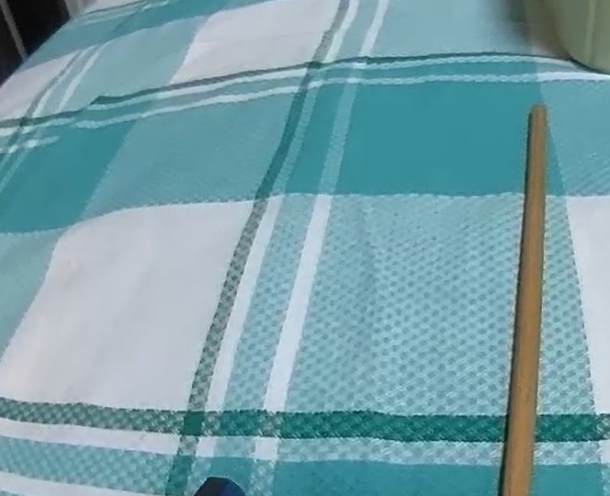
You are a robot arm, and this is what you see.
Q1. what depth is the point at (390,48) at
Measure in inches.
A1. 9.7

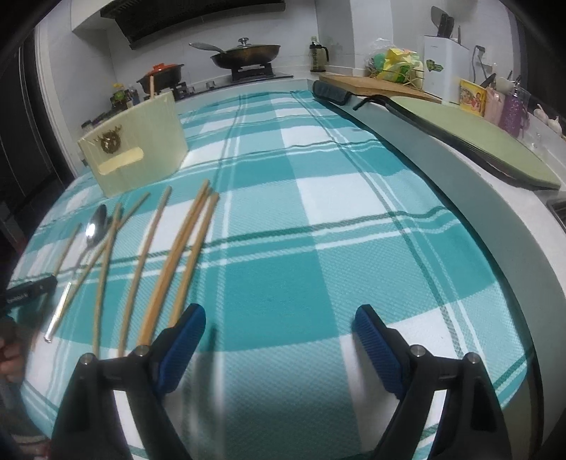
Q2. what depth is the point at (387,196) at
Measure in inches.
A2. 7.9

